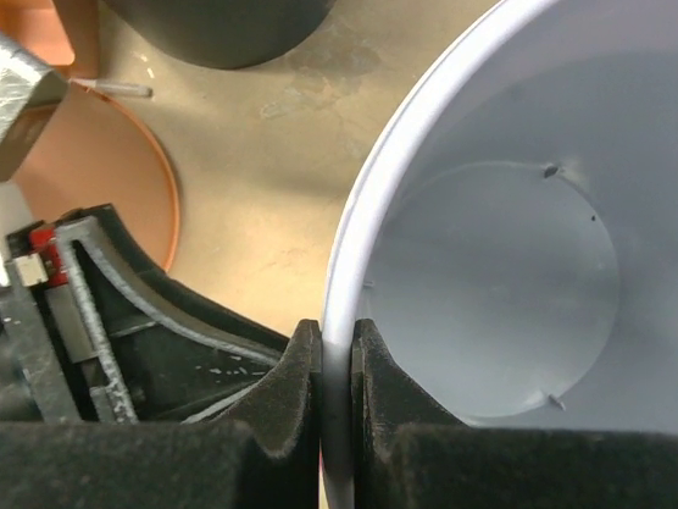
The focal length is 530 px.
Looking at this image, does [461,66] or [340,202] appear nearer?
[461,66]

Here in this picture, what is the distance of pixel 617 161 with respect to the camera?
199mm

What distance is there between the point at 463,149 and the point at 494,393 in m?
0.102

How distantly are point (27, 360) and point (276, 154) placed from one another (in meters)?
0.340

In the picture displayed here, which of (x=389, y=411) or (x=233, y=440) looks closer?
(x=233, y=440)

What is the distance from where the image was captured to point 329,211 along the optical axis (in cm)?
47.4

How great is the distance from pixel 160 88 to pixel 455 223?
36.2cm

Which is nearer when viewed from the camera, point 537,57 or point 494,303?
point 537,57

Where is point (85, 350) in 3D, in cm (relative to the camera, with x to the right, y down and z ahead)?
(-8.1, 3.1, 16.7)

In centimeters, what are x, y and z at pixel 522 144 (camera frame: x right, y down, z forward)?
(7.0, -4.2, 20.1)

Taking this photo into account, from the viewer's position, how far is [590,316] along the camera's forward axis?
0.220 metres

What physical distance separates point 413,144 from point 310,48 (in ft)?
1.282

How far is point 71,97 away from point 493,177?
0.283 metres

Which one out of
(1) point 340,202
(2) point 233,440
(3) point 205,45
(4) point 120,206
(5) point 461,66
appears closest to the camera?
(2) point 233,440

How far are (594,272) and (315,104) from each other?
1.042ft

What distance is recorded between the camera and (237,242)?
47.8 centimetres

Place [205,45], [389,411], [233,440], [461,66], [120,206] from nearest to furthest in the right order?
[233,440] → [389,411] → [461,66] → [120,206] → [205,45]

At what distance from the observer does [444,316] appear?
8.49 inches

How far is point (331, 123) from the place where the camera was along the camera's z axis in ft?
1.552

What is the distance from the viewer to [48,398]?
0.161 metres

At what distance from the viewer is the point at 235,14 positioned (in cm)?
37.1

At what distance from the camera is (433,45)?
46.8 centimetres

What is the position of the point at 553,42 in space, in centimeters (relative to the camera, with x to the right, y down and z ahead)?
(6.2, -6.1, 15.3)
